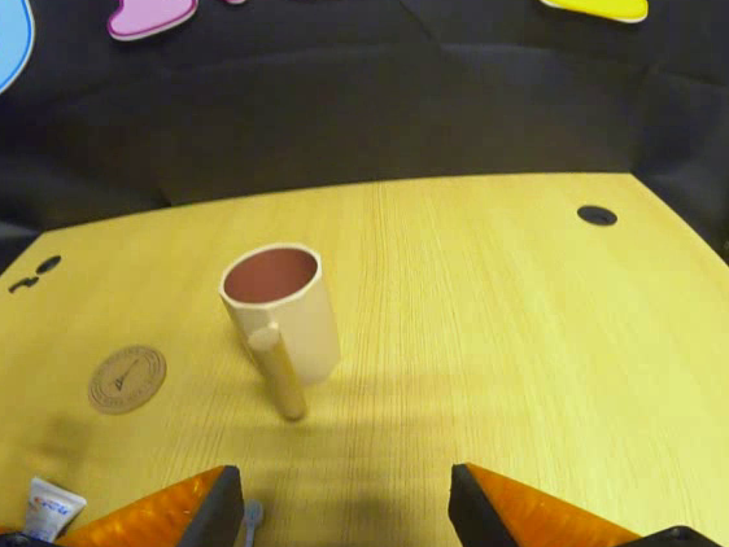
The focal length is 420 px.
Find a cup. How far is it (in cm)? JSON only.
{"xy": [270, 289], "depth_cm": 33.3}
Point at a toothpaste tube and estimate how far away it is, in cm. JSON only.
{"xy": [52, 503], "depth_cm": 23.6}
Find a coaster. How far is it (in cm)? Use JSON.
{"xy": [126, 380], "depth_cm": 35.5}
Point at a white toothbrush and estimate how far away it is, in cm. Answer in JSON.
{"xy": [253, 506], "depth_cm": 23.8}
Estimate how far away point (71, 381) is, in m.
0.364
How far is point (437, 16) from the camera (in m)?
0.361
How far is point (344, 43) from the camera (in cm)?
39.7
